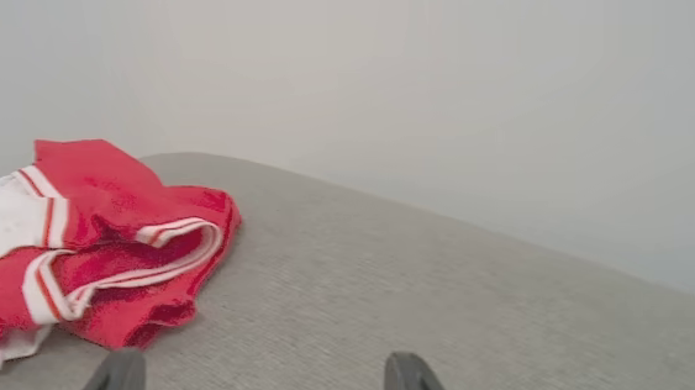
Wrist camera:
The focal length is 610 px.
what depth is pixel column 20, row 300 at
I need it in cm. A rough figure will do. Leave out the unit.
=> 28
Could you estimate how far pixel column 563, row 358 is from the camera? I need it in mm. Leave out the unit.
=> 299
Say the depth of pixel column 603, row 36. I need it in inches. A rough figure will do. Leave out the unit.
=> 21
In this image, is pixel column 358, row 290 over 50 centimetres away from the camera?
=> No.
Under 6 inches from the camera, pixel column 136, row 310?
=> No.
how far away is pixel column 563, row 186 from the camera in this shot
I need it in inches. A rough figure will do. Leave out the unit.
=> 24
